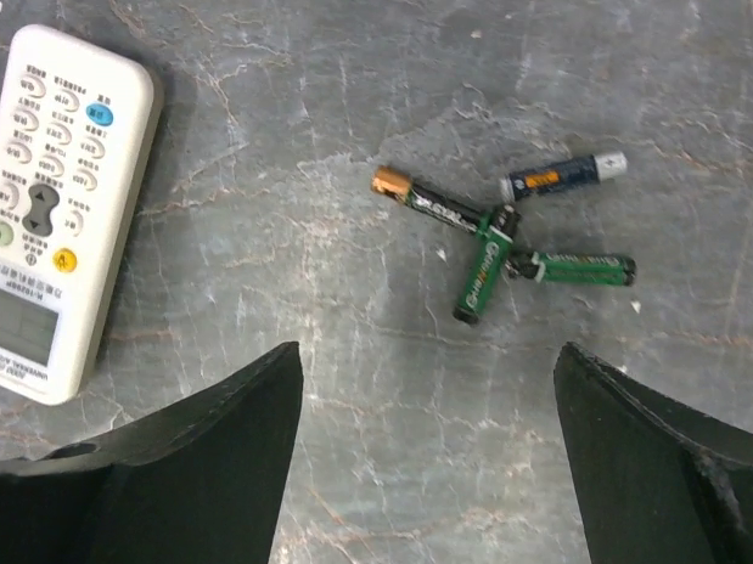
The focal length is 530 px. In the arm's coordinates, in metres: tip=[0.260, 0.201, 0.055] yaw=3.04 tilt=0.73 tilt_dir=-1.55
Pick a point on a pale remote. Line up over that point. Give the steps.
Pale remote: at (80, 96)
Spot straight below the gripper: (443, 317)
Offset right in the picture ≈ -0.118 m
Offset up in the picture ≈ 0.077 m
Picture right, in the arm's axes = (cos(yaw), sin(yaw)) = (cos(3.04), sin(3.04)) = (-0.995, 0.101)
Picture up, in the arm's axes = (-sin(yaw), cos(yaw)) = (-0.101, -0.995)
Move = offset right × picture right + offset up × picture up = -0.118 × (-0.995, 0.101) + 0.077 × (-0.101, -0.995) = (0.110, -0.089) m
Target = tip + move = (0.260, 0.201) + (0.110, -0.089) = (0.370, 0.112) m
Distance to move = √(0.110² + (-0.089)²) = 0.141 m
Lined up already (within 0.02 m)? 0.141 ≥ 0.02, so no
